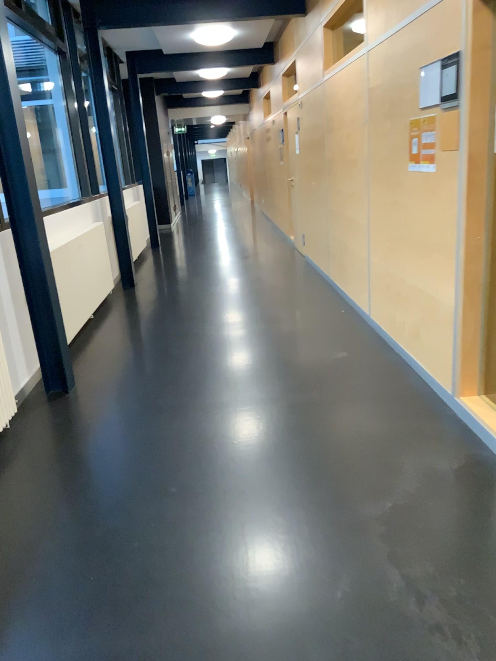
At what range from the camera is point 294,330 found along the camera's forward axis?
176 inches

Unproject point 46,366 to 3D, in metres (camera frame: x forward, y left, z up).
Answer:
(3.61, 1.32, -0.29)

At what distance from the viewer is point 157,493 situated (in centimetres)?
244

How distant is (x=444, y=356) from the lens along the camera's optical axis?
3.04m

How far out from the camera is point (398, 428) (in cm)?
282

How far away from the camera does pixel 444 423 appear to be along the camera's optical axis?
2.83 m

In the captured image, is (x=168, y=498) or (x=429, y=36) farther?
(x=429, y=36)

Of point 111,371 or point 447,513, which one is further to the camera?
point 111,371

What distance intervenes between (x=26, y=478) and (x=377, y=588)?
5.60ft

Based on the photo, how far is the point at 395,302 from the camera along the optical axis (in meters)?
3.80

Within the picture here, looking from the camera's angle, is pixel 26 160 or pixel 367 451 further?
pixel 26 160

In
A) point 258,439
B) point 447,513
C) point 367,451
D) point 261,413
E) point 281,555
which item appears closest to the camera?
point 281,555

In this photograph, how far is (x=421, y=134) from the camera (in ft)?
10.00

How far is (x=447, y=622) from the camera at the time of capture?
1.66 metres

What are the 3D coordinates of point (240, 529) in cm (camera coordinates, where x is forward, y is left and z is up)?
(216, 3, -81)

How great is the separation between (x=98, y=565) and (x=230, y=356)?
2.14 metres

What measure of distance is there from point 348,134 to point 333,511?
341 centimetres

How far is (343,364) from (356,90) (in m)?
2.19

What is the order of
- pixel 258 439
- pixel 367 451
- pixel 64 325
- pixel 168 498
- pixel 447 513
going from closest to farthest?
pixel 447 513 < pixel 168 498 < pixel 367 451 < pixel 258 439 < pixel 64 325

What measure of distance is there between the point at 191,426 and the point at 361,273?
2287 millimetres

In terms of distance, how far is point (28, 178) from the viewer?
3396 millimetres

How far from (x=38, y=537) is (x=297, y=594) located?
3.52 ft

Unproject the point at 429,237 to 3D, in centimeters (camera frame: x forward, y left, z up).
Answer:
(312, -104, 49)
